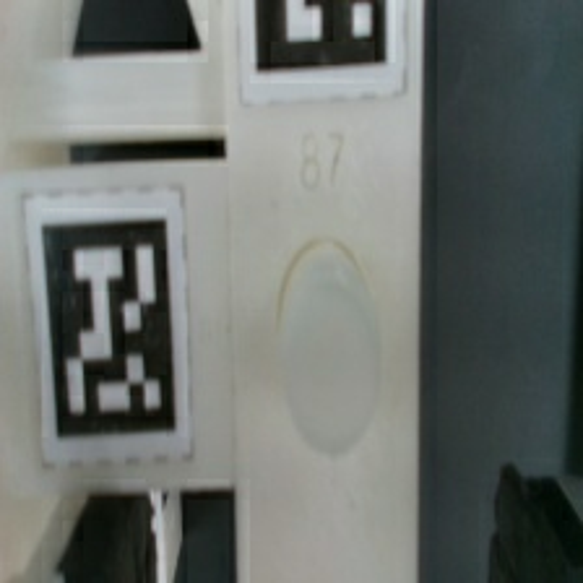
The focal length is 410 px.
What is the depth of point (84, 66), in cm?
6.7
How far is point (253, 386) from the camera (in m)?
0.070
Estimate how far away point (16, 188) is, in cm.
6.5
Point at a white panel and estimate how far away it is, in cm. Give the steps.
Location: (326, 339)
Edge pixels: (232, 291), (417, 291)
Span in pixels = 417 - 232 = 185 px
True span ≈ 3.1 cm
Distance = focal length × true span / span in pixels = 410 × 3.1 / 185 = 6.9 cm
